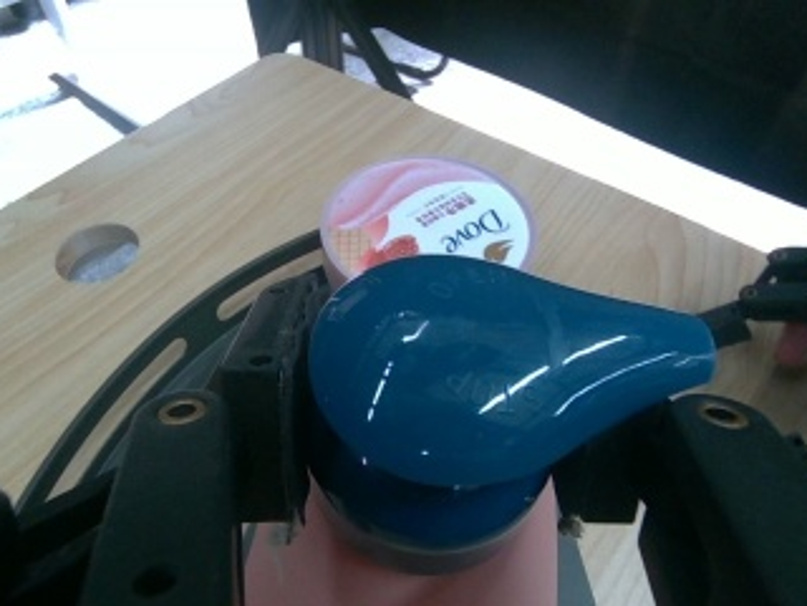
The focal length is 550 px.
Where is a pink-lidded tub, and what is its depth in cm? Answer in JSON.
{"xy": [417, 205], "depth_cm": 25.0}
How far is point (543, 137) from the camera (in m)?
1.286
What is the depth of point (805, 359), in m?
0.283
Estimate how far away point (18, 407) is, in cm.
26.9
